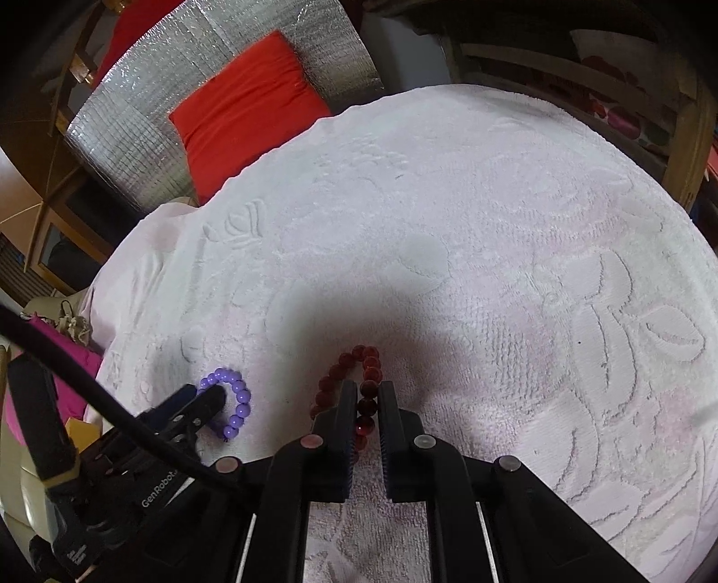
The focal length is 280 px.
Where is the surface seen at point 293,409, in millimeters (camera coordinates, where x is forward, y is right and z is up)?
(159, -43, -57)

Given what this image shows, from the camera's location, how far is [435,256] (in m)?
0.17

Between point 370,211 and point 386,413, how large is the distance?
0.567 ft

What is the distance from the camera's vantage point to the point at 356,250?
202 millimetres

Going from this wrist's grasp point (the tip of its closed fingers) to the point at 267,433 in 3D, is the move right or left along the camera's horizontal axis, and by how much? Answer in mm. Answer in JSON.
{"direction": "left", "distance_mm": 62}

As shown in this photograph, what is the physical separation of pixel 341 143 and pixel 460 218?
0.24 meters

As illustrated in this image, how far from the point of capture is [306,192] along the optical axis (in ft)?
0.91

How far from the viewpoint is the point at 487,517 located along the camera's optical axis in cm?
5.7

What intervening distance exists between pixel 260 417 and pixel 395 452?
12.2 cm

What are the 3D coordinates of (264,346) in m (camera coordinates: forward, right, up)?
(0.190, -0.072, -0.022)

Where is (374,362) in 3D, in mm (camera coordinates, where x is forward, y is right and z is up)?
(148, 6, -25)

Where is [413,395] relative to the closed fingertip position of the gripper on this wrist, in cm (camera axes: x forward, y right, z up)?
(0.9, 2.5, -0.5)

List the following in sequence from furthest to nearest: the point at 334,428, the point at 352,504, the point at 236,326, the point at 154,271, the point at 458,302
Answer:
the point at 154,271 > the point at 236,326 > the point at 458,302 > the point at 352,504 > the point at 334,428

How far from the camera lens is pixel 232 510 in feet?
0.17

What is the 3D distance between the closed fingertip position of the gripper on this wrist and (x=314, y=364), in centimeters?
5.1

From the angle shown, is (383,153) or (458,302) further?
(383,153)

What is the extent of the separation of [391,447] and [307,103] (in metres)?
0.70

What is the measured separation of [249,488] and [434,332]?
0.12 metres

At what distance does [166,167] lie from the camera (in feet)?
2.20

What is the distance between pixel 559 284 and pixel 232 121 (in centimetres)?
74.0

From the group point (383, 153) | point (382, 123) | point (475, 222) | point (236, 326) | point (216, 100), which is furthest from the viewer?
point (216, 100)

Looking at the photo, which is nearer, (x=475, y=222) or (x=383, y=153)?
(x=475, y=222)

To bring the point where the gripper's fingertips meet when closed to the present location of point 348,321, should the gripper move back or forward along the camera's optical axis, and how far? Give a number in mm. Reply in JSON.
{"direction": "forward", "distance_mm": 45}

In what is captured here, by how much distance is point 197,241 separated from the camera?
362 mm

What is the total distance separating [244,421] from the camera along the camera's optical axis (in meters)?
0.17

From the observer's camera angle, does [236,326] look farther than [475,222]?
Yes

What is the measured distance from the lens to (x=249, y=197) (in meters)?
0.35
